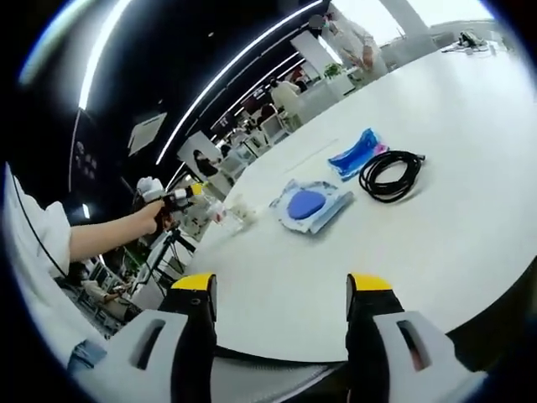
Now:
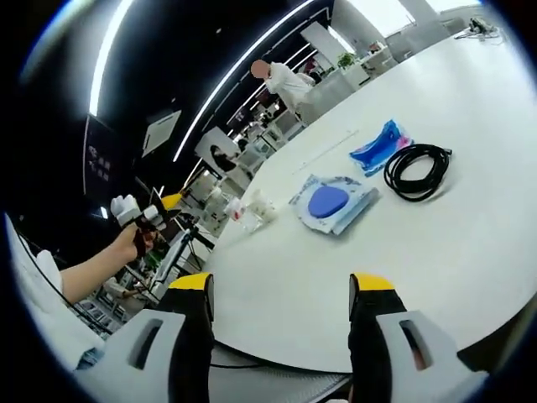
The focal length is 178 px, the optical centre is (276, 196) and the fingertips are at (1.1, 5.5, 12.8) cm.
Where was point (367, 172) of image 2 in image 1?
[344, 177]
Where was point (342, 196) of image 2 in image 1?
[320, 199]
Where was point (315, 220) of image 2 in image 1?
[294, 221]
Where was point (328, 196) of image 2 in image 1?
[306, 200]
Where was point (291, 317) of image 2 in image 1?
[273, 313]
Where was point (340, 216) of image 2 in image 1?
[316, 217]
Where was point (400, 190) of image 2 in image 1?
[374, 192]
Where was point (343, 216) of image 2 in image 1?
[319, 216]
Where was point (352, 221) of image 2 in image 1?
[328, 221]
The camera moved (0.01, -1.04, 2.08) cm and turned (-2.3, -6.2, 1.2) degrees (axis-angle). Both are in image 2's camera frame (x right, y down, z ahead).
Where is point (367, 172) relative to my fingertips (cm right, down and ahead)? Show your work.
In image 1: (344, 177)
Lens distortion: small
With the camera's turn undone = (344, 177) rotated by (2.3, 6.2, -1.2) degrees = (367, 167)
Shift in y = 167 - 172 = -5 px, too small to triangulate
Depth by eye ≈ 31.3 cm
Right of the camera ≈ 17.8 cm
Down from the camera ≈ -4.8 cm
Offset = (right, down, depth) - fingertips = (17.8, -4.8, 31.3) - (1.1, 5.5, 12.8) = (16.7, -10.3, 18.5) cm
Would closing now pinch that exact spot? no
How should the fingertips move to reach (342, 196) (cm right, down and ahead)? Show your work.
In image 1: (320, 199)
Lens distortion: small
With the camera's turn undone = (320, 199) rotated by (2.3, 6.2, -1.2) degrees = (341, 191)
Shift in y = 191 - 196 = -5 px, too small to triangulate
Depth by eye ≈ 31.8 cm
Right of the camera ≈ 12.4 cm
Down from the camera ≈ 0.0 cm
Offset = (right, down, depth) - fingertips = (12.4, 0.0, 31.8) - (1.1, 5.5, 12.8) = (11.3, -5.5, 19.0) cm
Would closing now pinch that exact spot? no
